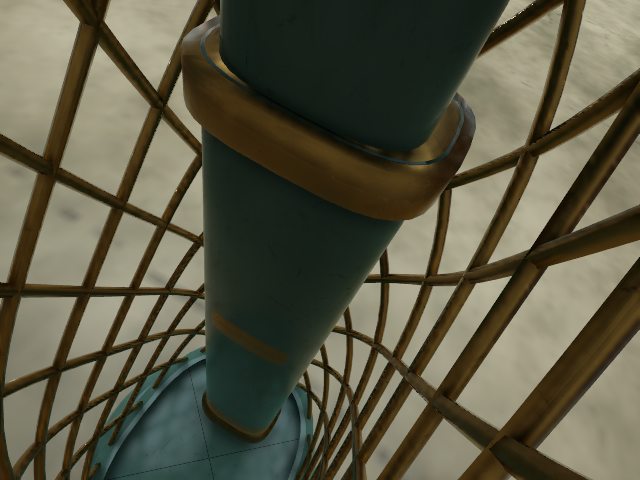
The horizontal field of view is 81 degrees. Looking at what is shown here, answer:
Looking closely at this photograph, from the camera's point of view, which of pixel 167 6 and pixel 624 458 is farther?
pixel 167 6

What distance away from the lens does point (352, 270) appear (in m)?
0.212

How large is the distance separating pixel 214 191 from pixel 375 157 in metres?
0.105

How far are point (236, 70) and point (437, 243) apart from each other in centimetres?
19.4

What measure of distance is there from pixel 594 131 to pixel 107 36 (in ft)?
8.589

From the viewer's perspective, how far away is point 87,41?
0.176 metres

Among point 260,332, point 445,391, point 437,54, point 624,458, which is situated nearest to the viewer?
point 437,54

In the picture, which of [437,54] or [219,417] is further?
[219,417]

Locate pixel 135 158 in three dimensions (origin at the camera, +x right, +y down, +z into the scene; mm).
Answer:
(-126, -56, 258)

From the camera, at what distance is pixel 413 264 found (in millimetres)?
1247

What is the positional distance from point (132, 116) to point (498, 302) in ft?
4.834

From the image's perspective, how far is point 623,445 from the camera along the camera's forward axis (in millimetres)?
1043

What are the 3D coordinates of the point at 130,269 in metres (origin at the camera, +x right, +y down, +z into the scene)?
(-0.505, 0.079, 1.005)

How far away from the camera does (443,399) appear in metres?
0.163

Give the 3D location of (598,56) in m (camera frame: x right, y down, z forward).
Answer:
(2.155, -1.420, 2.914)

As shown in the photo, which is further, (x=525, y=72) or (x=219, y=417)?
(x=525, y=72)

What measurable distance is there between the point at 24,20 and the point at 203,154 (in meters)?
1.919

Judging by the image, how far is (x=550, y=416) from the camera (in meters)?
0.095

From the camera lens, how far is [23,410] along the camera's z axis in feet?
2.535

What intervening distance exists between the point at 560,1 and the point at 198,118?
17.7 centimetres

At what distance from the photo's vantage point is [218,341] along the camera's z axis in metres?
0.378

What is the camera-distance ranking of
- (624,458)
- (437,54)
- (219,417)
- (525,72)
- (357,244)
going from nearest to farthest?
(437,54) < (357,244) < (219,417) < (624,458) < (525,72)

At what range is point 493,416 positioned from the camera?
3.291 feet
